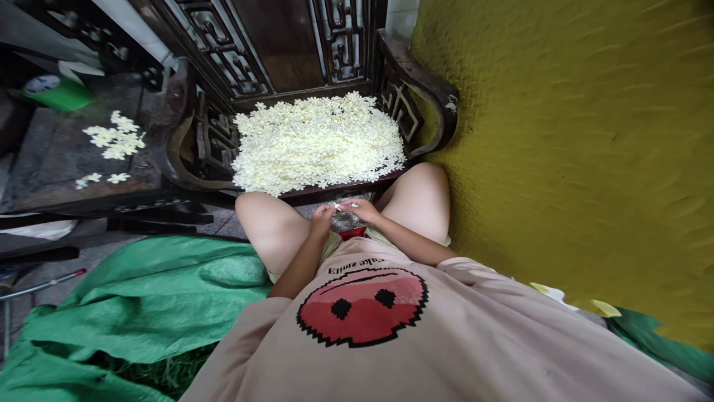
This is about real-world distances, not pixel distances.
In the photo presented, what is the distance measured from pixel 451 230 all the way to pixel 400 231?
0.771 ft

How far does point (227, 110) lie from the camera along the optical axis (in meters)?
0.625

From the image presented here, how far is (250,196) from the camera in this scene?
1.432ft

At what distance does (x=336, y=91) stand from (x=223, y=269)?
2.870 feet

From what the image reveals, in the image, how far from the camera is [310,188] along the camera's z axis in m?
0.574

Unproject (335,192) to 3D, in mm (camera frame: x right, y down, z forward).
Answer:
(-83, -59, 887)

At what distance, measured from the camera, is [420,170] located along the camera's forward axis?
458 millimetres

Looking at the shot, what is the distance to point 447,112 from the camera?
356 mm

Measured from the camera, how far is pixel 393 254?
1.219ft

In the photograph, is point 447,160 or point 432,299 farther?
point 447,160

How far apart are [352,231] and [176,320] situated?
0.569m

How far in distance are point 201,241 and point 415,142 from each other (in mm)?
830

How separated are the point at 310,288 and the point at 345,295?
0.278 feet

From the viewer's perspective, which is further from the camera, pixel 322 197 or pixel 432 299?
pixel 322 197

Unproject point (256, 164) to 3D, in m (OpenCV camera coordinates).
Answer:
(-0.274, -0.139, 0.504)

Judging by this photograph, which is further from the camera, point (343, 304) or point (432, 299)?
point (343, 304)

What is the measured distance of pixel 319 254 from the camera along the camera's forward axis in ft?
1.285

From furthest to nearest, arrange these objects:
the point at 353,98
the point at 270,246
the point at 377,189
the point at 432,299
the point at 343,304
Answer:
the point at 377,189
the point at 353,98
the point at 270,246
the point at 343,304
the point at 432,299

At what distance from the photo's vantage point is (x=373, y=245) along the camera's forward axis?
1.280ft

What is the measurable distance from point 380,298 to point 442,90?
51.1cm

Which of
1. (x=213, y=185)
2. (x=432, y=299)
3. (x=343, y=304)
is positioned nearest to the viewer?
(x=432, y=299)

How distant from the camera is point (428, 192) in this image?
0.432 metres

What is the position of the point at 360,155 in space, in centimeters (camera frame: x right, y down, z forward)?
(2.5, -18.6, 53.5)
